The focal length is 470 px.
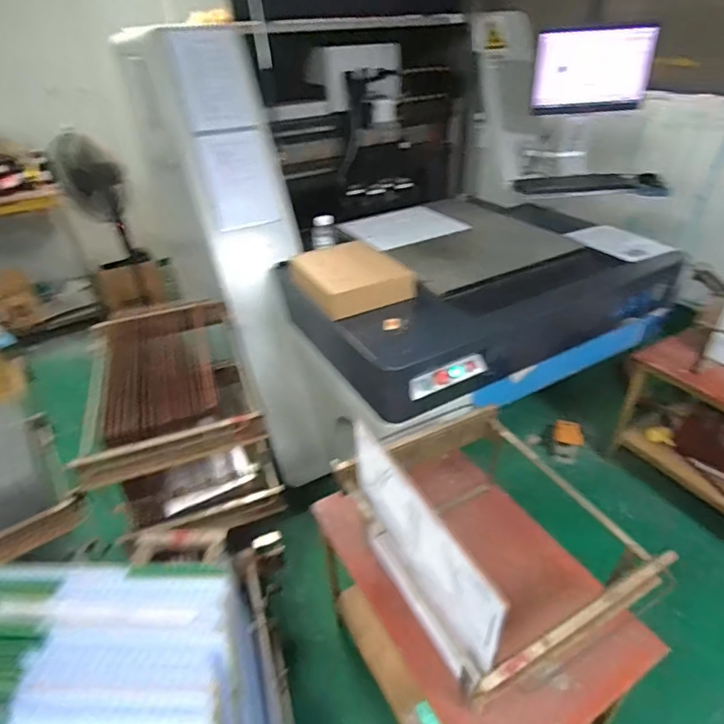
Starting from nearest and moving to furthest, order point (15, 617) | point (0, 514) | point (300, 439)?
point (15, 617), point (0, 514), point (300, 439)

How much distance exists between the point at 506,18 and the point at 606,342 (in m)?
1.331

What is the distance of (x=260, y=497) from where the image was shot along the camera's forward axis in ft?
4.114

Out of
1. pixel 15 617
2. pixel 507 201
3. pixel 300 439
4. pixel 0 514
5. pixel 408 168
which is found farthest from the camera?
pixel 408 168

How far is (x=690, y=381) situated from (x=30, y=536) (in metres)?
2.006

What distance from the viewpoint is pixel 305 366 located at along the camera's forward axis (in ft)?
5.661

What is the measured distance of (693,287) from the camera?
2018 millimetres

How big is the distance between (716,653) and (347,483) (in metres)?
1.245

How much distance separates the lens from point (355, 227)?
210.8 cm

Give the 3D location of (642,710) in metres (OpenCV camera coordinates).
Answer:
(0.713, 0.884, 1.197)

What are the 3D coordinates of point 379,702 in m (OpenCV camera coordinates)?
(0.046, 0.900, 1.247)

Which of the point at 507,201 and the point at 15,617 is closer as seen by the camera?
the point at 15,617

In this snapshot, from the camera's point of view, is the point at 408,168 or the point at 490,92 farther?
the point at 408,168

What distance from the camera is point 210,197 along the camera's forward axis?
59.39 inches

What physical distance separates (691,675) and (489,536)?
83.8 centimetres

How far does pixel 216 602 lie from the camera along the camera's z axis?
2.130 feet

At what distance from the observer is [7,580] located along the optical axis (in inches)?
27.07

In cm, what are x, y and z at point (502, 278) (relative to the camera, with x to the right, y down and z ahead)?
(44.6, -26.4, 149.1)

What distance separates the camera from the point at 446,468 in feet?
4.201

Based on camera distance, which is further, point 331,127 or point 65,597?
point 331,127

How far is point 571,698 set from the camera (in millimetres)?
820

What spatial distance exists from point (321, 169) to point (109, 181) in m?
1.234

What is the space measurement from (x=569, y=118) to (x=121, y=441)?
207.9cm
